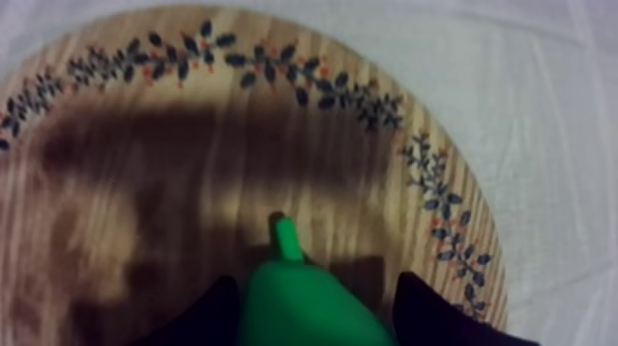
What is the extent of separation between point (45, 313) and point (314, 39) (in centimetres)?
19.8

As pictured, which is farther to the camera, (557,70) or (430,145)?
(557,70)

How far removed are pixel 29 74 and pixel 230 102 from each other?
0.112 metres

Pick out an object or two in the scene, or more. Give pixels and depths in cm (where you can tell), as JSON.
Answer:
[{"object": "pear", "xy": [303, 312]}, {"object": "wooden board", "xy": [184, 138], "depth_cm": 15.4}]

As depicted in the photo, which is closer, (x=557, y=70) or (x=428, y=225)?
(x=428, y=225)

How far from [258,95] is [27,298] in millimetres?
164

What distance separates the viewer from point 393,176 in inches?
6.50

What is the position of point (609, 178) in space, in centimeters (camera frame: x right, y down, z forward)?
(23.7, 0.1, 20.6)

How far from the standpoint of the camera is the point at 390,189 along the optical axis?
0.165m

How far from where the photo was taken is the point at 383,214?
0.164 meters

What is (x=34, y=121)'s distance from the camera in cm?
13.9

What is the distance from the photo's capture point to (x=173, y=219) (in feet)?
0.500

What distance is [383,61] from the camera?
17.4 centimetres

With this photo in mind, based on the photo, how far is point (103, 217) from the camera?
0.147 m

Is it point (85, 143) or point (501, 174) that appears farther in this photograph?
point (501, 174)

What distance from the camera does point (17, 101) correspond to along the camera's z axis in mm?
136

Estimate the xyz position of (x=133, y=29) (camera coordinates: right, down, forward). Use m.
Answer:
(-0.086, -0.072, 0.149)
